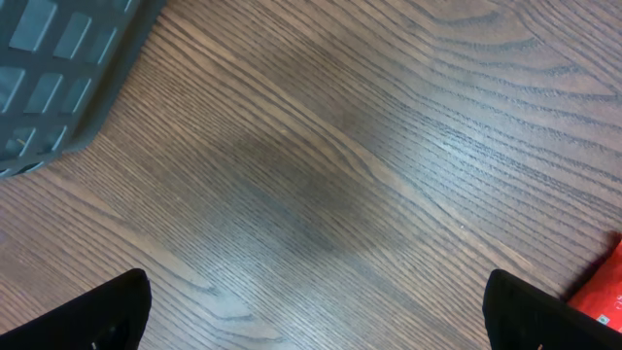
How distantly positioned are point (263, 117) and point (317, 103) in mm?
42

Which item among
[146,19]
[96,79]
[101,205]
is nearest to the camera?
[96,79]

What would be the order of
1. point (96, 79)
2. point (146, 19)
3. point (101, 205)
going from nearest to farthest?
point (96, 79)
point (146, 19)
point (101, 205)

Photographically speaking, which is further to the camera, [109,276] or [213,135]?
[109,276]

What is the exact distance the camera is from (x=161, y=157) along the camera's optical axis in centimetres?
25.4

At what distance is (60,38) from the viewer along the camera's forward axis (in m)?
0.165

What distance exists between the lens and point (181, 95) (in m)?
0.246

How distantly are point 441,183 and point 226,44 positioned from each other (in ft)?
0.620

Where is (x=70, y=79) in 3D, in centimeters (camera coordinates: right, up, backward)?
(-14.6, 5.8, -18.8)

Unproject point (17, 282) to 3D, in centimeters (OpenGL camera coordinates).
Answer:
(-27.3, -9.8, -28.9)

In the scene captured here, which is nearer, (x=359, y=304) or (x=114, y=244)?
(x=359, y=304)

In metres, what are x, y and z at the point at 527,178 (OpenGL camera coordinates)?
(0.150, -0.002, -0.219)

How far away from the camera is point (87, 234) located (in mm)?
273

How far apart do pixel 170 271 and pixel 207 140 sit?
4.60 inches

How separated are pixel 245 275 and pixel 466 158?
0.628 feet

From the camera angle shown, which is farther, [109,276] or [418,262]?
[109,276]

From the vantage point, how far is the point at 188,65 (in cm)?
24.2

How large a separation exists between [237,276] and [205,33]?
192mm

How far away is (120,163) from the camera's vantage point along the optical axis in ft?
0.852

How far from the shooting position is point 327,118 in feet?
0.763

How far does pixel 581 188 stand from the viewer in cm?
21.5

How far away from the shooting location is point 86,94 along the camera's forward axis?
0.684 ft

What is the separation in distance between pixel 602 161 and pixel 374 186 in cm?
15.3
